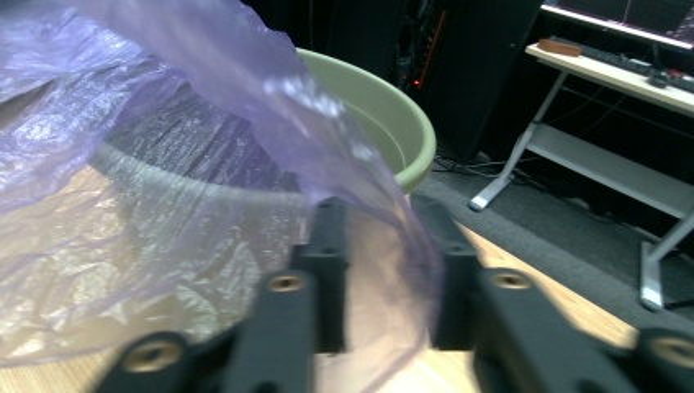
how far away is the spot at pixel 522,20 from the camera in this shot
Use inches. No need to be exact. Around 55 in.
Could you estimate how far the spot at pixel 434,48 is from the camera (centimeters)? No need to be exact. Around 190 cm.
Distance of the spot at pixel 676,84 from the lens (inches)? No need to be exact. Around 49 in.
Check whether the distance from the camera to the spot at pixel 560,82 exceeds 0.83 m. Yes.
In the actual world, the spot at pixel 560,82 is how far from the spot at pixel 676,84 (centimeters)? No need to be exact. Around 39 cm.
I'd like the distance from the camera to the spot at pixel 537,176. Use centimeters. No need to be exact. Around 198 cm.
